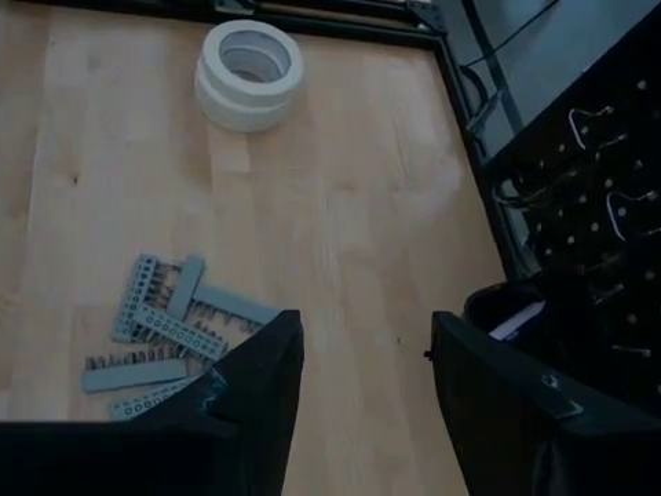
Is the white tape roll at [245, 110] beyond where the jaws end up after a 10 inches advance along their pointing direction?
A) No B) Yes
B) Yes
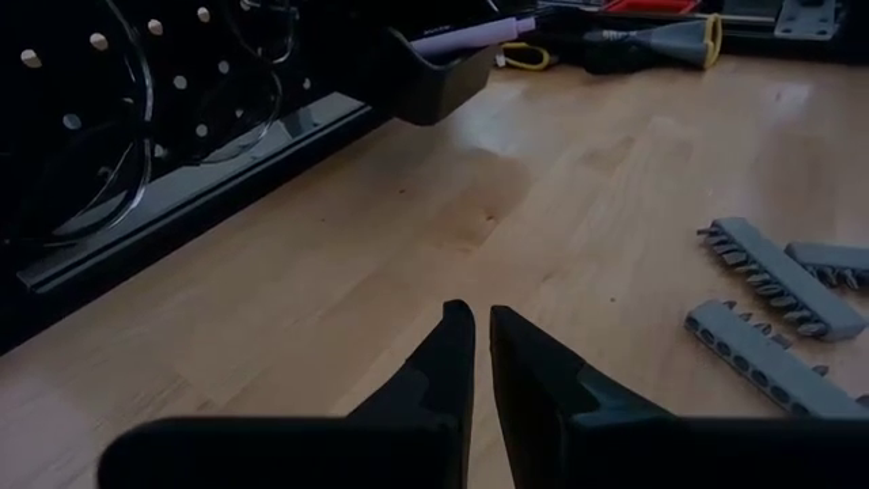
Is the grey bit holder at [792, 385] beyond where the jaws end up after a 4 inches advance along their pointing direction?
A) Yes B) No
B) No
